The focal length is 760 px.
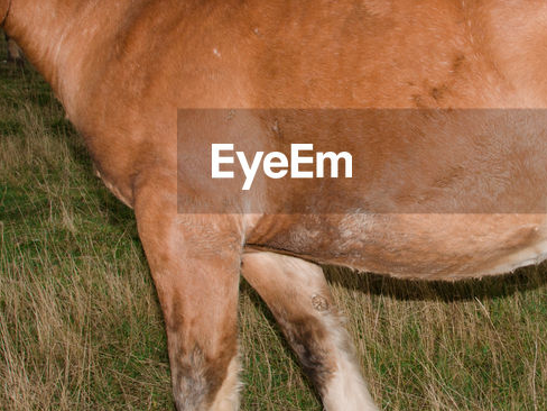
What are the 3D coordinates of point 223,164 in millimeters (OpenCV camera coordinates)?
(-189, -167, 3130)

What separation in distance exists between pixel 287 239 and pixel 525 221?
1.01m

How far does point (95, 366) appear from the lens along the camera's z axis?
4918 mm

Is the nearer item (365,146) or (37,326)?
(365,146)

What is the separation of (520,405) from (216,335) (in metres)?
1.95

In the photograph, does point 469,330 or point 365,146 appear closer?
point 365,146

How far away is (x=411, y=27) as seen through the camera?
2.82 metres

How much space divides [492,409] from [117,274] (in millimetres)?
3287

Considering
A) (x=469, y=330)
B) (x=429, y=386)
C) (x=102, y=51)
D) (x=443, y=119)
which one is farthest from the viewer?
(x=469, y=330)

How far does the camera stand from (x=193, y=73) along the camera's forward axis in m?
3.14

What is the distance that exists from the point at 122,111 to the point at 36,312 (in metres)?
2.59

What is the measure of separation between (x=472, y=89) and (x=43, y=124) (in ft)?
31.7

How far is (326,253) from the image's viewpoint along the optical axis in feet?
10.8

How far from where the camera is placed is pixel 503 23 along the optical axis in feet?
8.80

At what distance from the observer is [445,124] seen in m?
2.80

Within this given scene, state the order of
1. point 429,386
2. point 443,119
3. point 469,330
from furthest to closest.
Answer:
point 469,330
point 429,386
point 443,119

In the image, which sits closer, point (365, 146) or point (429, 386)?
point (365, 146)

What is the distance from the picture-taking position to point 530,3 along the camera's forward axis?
2.66 m

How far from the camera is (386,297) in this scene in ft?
18.7

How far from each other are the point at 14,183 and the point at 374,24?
7061 millimetres

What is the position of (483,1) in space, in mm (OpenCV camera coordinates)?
(782, -759, 2731)

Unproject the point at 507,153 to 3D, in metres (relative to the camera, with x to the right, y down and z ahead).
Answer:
(0.88, -0.19, 2.76)

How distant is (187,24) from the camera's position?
10.6 feet
